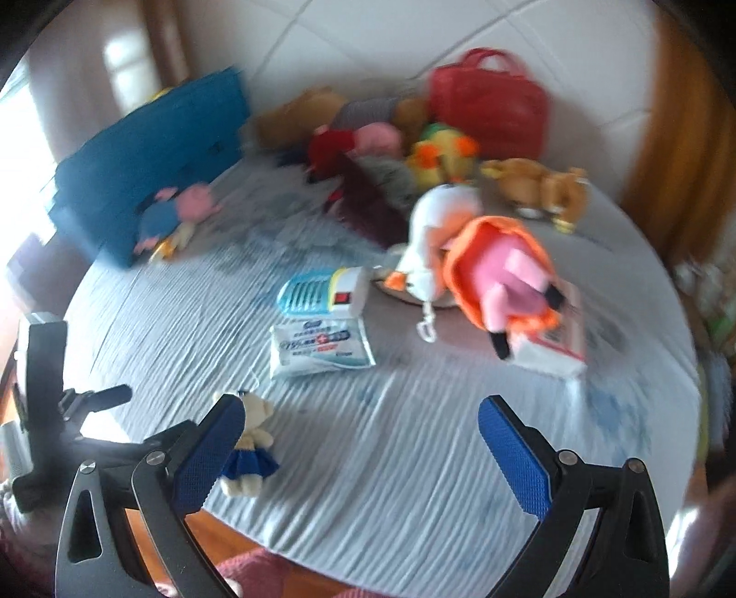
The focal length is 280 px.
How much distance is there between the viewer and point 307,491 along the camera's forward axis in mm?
226

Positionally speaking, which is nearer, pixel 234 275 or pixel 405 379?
pixel 405 379

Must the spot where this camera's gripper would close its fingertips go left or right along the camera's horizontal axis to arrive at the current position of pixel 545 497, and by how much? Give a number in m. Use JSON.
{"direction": "right", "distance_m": 0.050}

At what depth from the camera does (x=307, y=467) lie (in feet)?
0.788

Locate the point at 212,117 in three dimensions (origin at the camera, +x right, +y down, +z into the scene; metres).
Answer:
(-0.370, -0.482, 0.503)

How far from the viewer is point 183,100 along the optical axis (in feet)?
1.308

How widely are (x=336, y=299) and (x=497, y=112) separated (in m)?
0.550

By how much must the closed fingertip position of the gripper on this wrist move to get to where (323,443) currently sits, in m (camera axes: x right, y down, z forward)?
(-0.040, 0.091, 0.125)

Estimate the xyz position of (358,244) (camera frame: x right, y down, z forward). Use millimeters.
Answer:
(-7, -102, 415)

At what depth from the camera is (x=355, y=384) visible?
0.289 metres

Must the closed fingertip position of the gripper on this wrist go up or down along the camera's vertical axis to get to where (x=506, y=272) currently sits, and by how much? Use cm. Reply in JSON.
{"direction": "up", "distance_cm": 7.0}

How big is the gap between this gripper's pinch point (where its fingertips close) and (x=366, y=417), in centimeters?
15.3

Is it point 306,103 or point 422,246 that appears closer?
point 422,246

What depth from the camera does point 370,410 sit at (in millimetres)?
271

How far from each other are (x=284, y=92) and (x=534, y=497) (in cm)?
104.5

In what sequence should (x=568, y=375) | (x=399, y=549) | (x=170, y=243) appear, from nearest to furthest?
(x=399, y=549)
(x=568, y=375)
(x=170, y=243)

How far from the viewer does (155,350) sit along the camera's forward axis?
1.104 ft

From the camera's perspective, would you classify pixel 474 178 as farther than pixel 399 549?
Yes

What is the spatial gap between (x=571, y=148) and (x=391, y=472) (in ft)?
3.049

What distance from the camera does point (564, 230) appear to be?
40.1 centimetres

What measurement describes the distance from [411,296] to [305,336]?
13.5 centimetres

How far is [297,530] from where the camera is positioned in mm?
202

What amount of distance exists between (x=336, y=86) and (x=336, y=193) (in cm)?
52.0

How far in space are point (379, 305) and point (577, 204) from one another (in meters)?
0.356

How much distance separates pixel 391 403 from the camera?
0.896 feet

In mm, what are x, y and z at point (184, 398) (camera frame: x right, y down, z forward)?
(-221, 106, 290)

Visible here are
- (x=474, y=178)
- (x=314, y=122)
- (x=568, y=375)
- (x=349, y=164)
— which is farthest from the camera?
(x=314, y=122)
